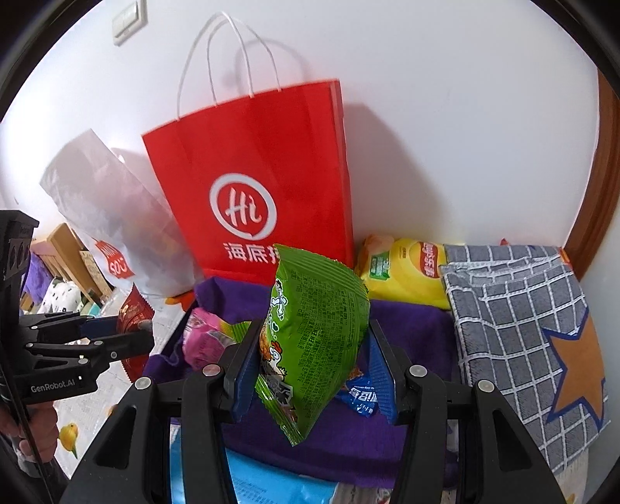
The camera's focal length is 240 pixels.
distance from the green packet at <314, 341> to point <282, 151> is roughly 6.6 in
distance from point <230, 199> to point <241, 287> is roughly 5.4 in
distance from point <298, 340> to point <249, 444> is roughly 7.7 in
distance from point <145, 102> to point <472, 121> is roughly 19.5 in
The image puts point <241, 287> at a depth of 13.1 in.
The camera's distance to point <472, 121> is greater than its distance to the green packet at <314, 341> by 5.2 in.
